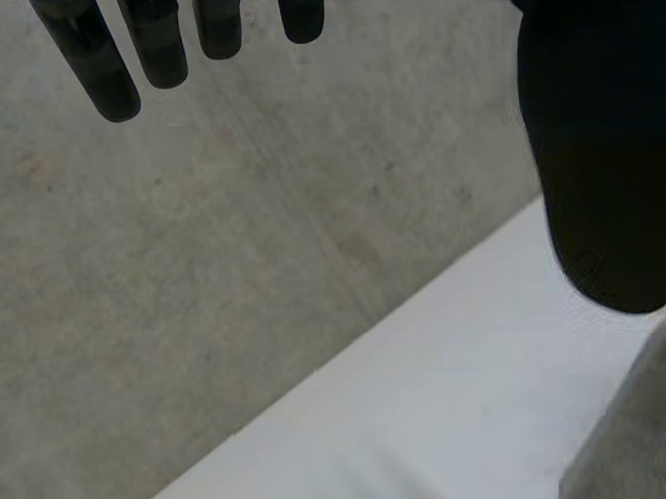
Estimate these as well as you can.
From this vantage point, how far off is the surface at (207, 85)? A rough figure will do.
631 mm
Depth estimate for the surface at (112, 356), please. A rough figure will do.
604 mm
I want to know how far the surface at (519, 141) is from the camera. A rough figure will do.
772 mm
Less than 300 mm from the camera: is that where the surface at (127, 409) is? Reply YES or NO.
NO
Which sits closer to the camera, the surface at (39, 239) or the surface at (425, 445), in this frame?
The surface at (425, 445)
